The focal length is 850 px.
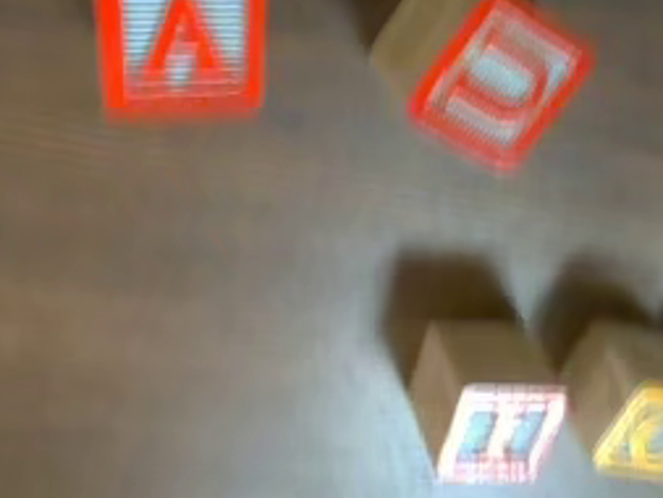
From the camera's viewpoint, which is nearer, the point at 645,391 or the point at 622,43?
the point at 622,43

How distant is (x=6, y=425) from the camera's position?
0.234 meters

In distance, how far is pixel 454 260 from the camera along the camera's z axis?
9.12 inches

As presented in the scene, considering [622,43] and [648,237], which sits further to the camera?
[648,237]

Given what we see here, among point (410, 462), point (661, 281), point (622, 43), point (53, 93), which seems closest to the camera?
point (53, 93)

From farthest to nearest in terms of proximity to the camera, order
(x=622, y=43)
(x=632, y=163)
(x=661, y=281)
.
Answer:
(x=661, y=281) > (x=632, y=163) > (x=622, y=43)

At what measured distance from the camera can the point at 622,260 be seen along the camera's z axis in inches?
9.55

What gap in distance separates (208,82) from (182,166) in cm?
4.5

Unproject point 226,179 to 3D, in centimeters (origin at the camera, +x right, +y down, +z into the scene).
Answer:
(-2.6, -1.7, 20.5)

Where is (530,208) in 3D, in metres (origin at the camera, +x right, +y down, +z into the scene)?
(0.052, -0.011, 0.226)

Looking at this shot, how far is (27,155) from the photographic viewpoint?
0.192 metres

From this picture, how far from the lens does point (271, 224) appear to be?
8.44 inches

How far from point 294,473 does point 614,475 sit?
11.3 cm

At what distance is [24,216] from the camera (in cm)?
20.0

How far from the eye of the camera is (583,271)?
0.242 m

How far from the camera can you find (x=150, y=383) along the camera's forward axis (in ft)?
0.772

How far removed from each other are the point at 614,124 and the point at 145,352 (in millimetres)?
136

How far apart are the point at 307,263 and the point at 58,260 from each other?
63 mm

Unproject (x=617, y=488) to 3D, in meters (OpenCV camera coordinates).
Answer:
(0.099, 0.083, 0.300)

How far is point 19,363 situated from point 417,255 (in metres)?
0.110

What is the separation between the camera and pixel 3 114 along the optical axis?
185mm

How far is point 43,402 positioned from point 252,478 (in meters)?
0.070

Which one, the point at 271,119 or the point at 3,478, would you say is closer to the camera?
the point at 271,119
